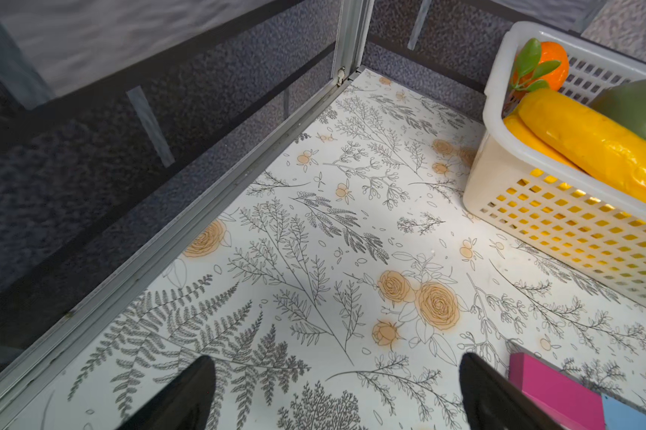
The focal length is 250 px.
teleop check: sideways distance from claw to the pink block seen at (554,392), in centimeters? Right by 16.3 cm.
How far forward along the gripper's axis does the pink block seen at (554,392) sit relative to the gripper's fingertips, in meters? 0.050 m.
